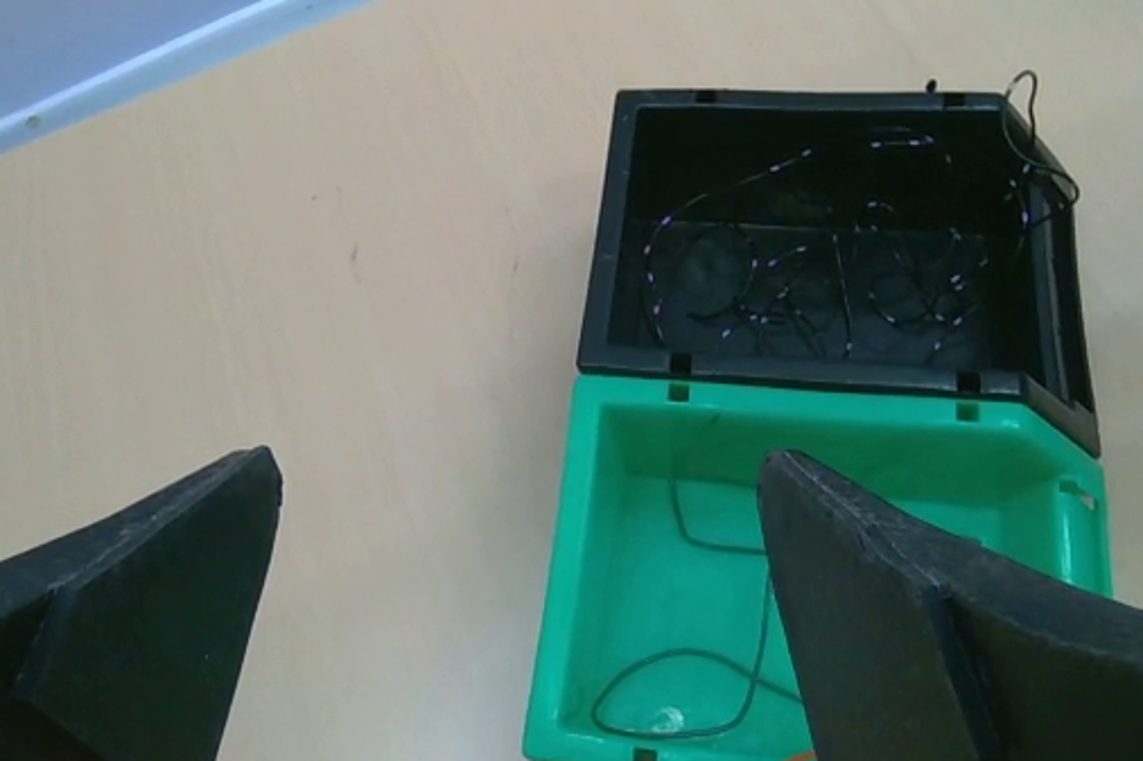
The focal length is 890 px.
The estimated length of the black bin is 17.4cm.
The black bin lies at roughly 38.5cm from the camera.
